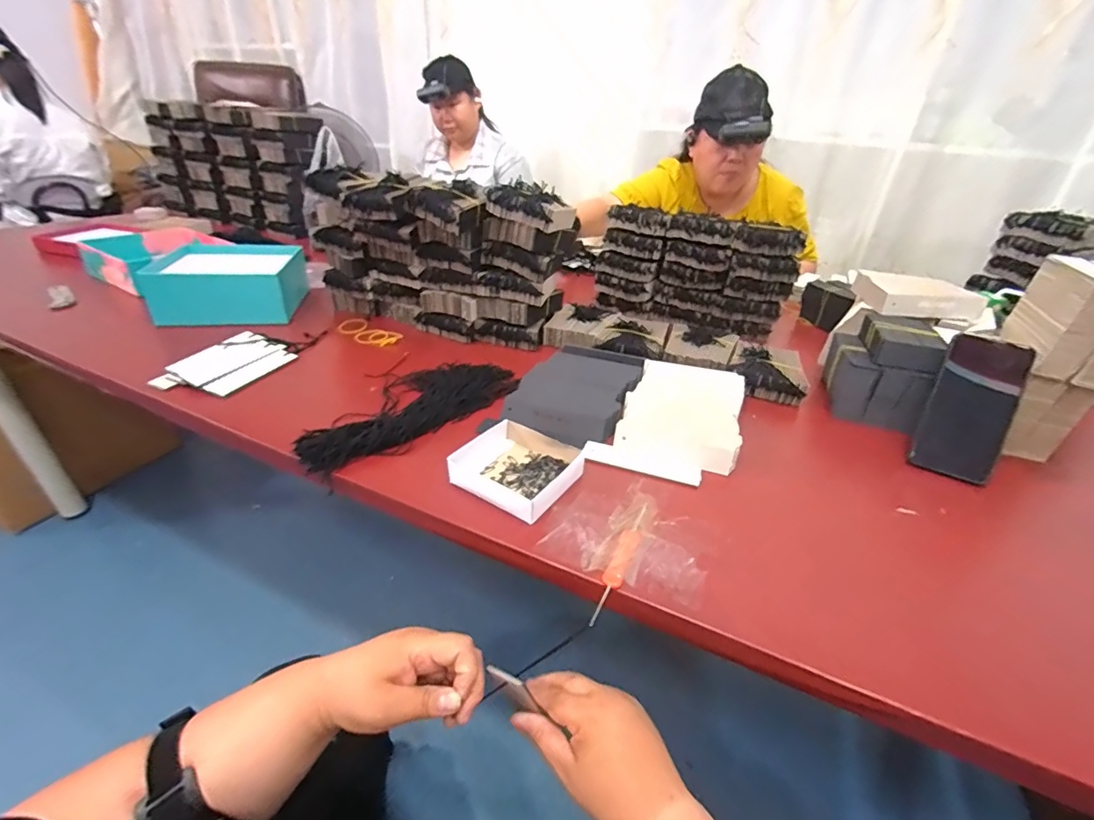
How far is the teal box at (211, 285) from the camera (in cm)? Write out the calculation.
Edges: (134, 284), (309, 285)
Real size parallel to the image plane ~ 30.7 cm
Size in the image = sqrt((309 - 134)**2 + (285 - 284)**2) = 175 px
Focal length ~ 490 px
Depth = focal length * real size / size in the image = 490 * 30.7 / 175 = 86.0 cm
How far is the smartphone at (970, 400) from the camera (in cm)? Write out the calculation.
Edges: (997, 338), (947, 477)
Real size parallel to the image plane ~ 16.6 cm
Size in the image = sqrt((997 - 947)**2 + (477 - 338)**2) = 148 px
Depth = focal length * real size / size in the image = 490 * 16.6 / 148 = 55.0 cm
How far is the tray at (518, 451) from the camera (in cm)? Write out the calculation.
Edges: (469, 441), (565, 492)
Real size parallel to the image plane ~ 11.3 cm
Size in the image = sqrt((565 - 469)**2 + (492 - 441)**2) = 109 px
Depth = focal length * real size / size in the image = 490 * 11.3 / 109 = 50.8 cm
